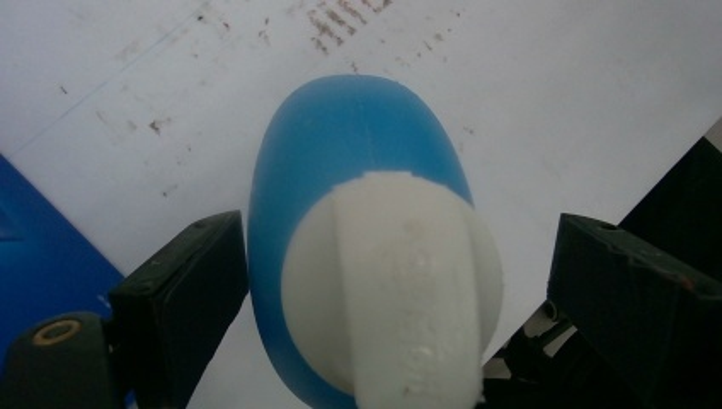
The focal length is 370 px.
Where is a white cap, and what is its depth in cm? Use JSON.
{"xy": [392, 278], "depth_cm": 4.5}
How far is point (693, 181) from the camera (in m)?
0.368
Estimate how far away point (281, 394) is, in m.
0.232
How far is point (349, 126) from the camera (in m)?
0.073
